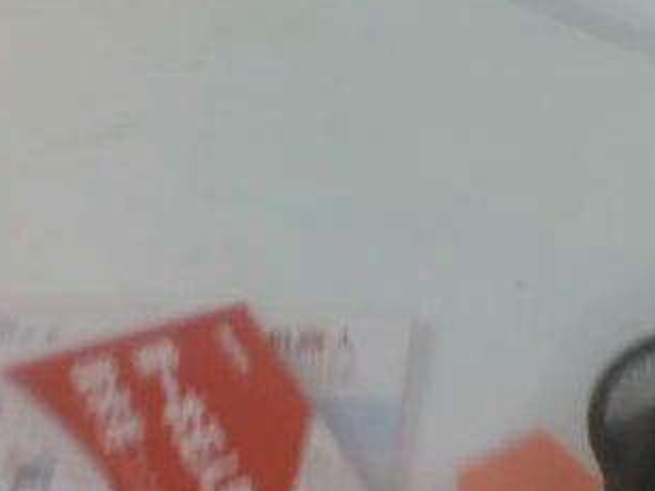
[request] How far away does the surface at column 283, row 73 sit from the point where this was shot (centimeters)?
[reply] 75.1 cm
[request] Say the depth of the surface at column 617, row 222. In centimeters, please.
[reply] 61.3 cm
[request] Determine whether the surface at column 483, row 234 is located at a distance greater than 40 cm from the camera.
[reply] yes
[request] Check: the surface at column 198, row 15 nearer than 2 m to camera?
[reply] yes
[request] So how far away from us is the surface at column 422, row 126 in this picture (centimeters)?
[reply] 69.5 cm
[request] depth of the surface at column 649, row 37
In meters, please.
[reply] 0.731 m
